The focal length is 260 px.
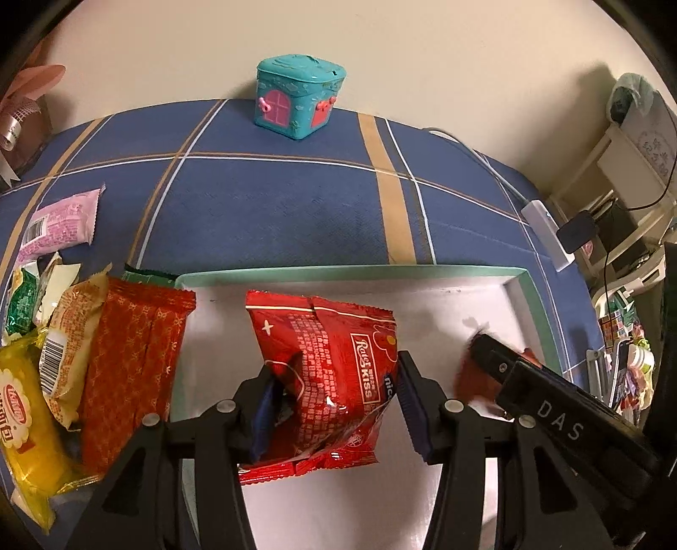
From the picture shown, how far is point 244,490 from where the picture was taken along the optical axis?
107 millimetres

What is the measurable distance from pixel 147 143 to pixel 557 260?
566mm

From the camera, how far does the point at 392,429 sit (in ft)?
0.472

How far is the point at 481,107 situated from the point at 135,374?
1.710 feet

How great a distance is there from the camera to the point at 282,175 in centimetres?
21.5

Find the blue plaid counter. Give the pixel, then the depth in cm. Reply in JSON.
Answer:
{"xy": [271, 203], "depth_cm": 19.7}

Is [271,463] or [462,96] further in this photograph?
[462,96]

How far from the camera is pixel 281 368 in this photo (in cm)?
8.7

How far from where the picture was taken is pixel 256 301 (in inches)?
3.58

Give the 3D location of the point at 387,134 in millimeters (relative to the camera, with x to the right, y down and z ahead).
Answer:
(67, -212, 304)

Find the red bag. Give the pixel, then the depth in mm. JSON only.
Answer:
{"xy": [334, 372], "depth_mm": 87}

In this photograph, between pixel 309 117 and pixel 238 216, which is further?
pixel 309 117

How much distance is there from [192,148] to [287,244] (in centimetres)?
16.0

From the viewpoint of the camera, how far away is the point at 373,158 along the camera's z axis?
26.2cm

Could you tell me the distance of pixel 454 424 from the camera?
0.216 feet

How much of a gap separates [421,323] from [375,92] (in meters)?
0.330

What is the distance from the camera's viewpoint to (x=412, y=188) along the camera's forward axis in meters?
0.252

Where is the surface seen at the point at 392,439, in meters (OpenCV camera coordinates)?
(0.034, 0.092, 0.141)

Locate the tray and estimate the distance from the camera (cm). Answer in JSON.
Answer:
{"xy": [351, 270], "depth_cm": 15.7}

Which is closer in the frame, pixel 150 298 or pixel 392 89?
pixel 150 298
